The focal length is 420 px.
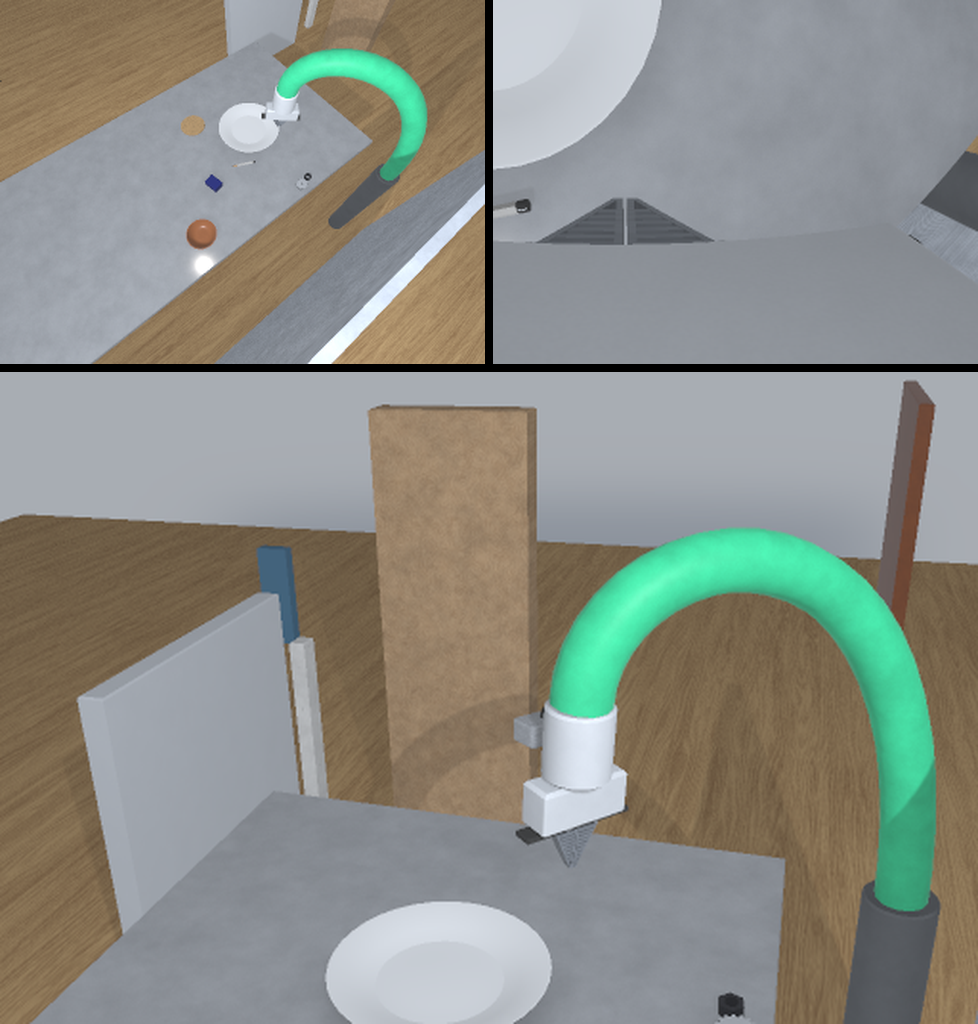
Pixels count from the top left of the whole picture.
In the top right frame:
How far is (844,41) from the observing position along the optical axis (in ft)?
1.00

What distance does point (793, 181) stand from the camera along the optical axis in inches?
12.75

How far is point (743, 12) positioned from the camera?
11.08 inches

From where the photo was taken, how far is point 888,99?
328mm

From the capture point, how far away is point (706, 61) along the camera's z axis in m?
0.28

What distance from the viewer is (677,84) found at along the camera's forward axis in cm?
28.3

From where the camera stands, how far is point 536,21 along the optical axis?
0.24 m

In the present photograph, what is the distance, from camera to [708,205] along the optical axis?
312mm
